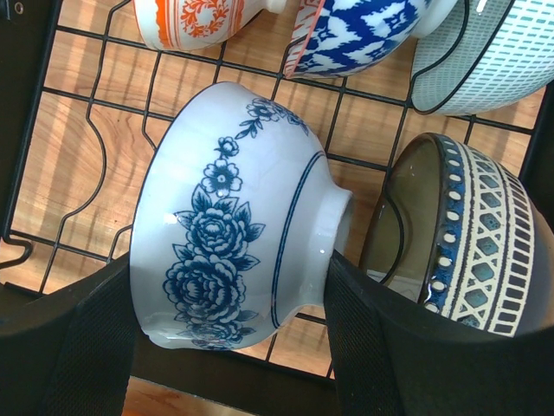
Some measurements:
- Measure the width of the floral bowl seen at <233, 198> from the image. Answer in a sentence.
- The floral bowl seen at <233, 198> has a width of 6.5 cm.
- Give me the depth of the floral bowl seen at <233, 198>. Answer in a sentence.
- In camera coordinates, the floral bowl seen at <233, 198> has a depth of 11.1 cm.
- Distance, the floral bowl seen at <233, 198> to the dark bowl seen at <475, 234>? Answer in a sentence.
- Between the floral bowl seen at <233, 198> and the dark bowl seen at <475, 234>, the distance is 7.5 cm.
